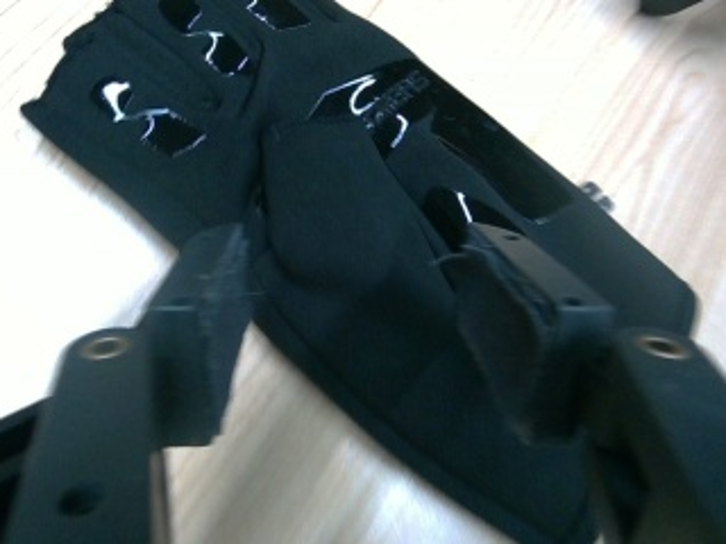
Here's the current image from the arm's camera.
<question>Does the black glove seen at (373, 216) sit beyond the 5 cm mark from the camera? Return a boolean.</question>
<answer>true</answer>
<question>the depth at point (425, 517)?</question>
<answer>roughly 12.3 cm</answer>
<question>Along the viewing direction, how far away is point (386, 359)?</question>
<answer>roughly 11.5 cm</answer>
